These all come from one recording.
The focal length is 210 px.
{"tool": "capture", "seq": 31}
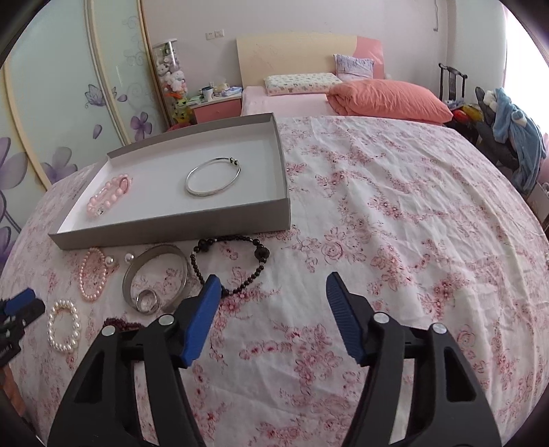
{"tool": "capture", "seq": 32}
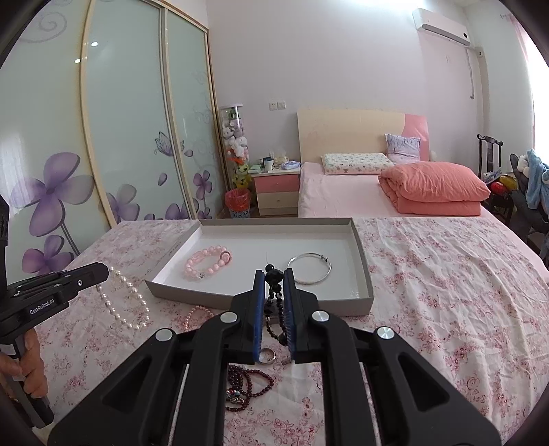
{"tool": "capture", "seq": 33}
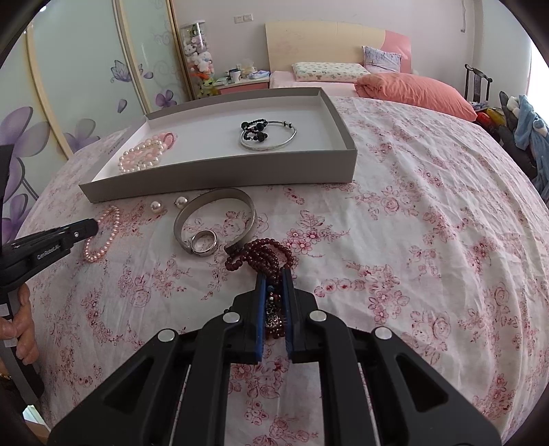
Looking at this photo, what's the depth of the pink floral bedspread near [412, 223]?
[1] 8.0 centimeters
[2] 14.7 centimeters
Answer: 2
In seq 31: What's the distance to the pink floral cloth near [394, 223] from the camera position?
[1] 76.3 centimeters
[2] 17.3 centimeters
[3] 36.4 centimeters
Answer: 2
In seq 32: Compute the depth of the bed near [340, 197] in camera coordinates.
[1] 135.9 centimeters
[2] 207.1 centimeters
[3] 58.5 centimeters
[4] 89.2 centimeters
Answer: 1
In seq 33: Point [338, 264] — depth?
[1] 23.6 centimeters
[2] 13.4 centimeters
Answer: 2
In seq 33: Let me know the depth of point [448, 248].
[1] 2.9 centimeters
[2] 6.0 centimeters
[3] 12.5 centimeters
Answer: 3
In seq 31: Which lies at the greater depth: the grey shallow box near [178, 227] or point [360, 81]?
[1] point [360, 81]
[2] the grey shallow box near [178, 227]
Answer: 1
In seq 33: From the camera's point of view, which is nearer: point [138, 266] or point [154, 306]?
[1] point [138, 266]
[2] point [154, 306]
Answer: 2
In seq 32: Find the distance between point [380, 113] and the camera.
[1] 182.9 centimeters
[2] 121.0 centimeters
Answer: 1
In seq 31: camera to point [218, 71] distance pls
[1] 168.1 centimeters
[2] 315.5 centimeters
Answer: 1
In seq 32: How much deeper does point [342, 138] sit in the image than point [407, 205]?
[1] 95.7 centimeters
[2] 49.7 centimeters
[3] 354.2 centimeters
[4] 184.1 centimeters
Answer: 1
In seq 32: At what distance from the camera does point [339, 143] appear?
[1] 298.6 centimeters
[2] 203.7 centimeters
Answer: 2
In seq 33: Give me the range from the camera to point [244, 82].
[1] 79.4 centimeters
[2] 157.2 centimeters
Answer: 2
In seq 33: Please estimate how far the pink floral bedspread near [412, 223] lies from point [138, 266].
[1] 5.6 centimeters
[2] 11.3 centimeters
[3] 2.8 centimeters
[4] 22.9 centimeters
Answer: 4
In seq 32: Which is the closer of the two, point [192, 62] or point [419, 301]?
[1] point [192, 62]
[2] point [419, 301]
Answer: 2
